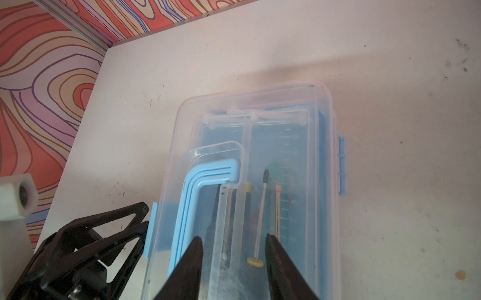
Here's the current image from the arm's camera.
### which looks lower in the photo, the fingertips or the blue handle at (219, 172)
In the photo, the fingertips appear lower than the blue handle at (219, 172).

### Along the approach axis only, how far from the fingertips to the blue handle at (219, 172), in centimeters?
5.1 cm ahead.

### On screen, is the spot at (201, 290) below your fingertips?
Yes.

